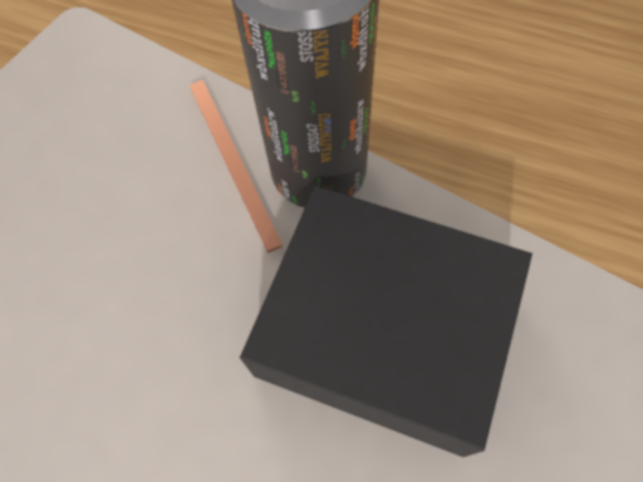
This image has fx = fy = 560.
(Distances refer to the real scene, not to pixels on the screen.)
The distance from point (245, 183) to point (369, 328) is 12 cm.
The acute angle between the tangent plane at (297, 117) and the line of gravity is 0 degrees.
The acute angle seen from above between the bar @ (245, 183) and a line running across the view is 65 degrees.
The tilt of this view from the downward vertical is 25 degrees.
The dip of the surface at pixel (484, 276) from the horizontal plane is 0 degrees.
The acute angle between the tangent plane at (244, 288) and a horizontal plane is 0 degrees.
